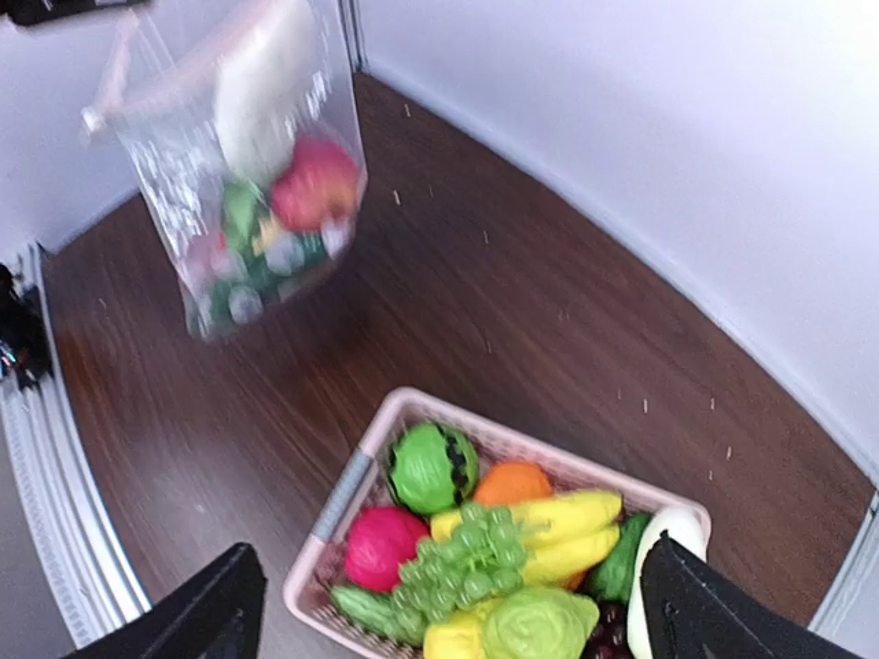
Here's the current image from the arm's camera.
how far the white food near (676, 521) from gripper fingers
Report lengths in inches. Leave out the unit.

11.3

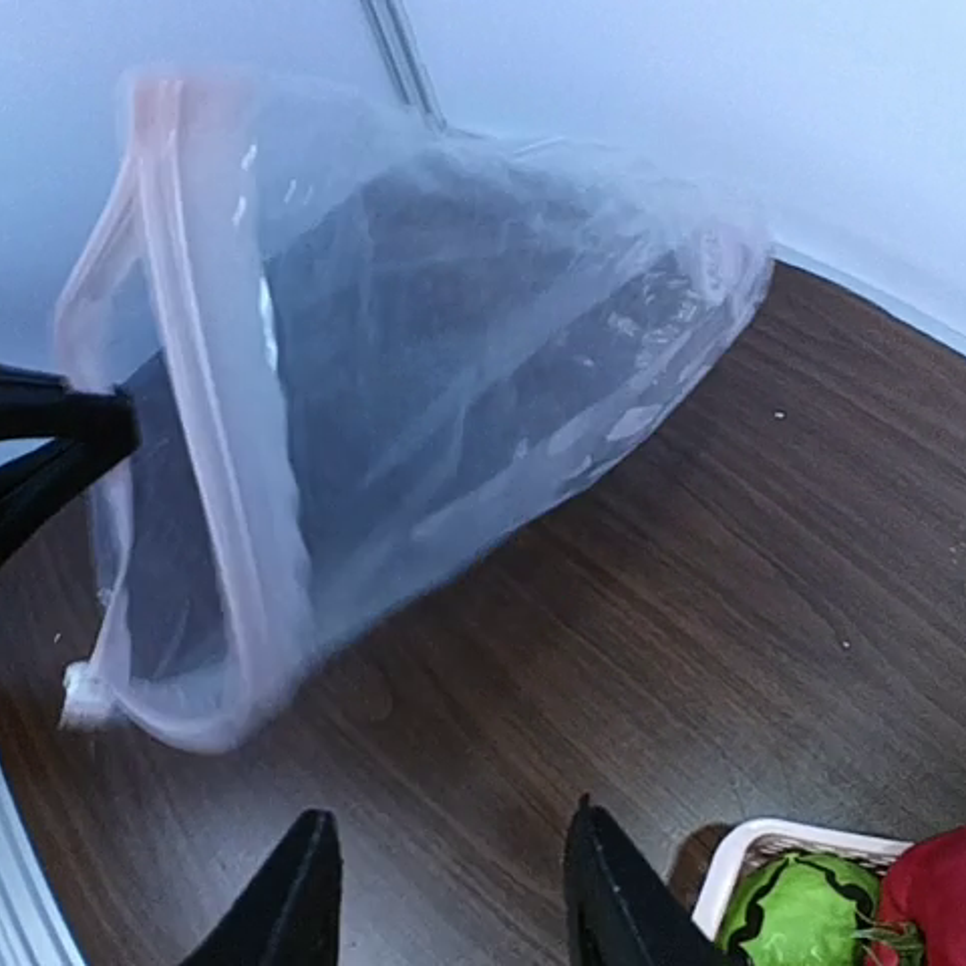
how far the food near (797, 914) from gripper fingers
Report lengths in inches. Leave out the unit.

7.7

